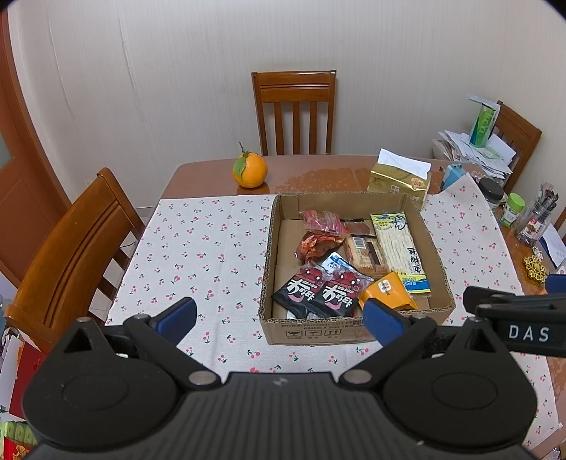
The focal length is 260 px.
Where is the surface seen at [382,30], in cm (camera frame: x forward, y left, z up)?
(86.7, -47.4, 96.1)

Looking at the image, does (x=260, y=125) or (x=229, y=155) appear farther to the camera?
(x=229, y=155)

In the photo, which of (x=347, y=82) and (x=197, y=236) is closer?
(x=197, y=236)

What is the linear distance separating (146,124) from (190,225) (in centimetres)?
108.3

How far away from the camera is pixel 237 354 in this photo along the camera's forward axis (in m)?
0.338

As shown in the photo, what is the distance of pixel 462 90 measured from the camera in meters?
1.009

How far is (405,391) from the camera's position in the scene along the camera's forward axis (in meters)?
0.051

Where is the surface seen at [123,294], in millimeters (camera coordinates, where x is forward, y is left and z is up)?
(408, 283, -102)

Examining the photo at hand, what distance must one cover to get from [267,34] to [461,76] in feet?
3.362

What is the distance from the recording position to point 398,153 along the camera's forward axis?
134.9 cm

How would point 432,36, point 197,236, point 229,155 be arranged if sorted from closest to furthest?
point 197,236 → point 432,36 → point 229,155

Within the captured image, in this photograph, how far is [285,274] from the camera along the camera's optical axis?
409mm

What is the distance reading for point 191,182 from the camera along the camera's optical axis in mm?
639

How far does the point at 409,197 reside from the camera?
440 mm

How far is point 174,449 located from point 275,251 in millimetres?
381

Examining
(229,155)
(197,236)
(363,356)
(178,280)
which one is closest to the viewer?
(363,356)

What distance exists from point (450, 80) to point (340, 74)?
618 mm

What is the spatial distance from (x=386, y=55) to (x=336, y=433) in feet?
4.537

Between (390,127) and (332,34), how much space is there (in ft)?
1.916

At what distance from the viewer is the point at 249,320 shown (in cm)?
37.4

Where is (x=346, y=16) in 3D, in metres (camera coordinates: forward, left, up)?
(0.839, -0.298, 0.991)

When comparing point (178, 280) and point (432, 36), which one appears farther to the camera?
point (432, 36)

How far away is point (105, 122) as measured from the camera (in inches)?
46.69
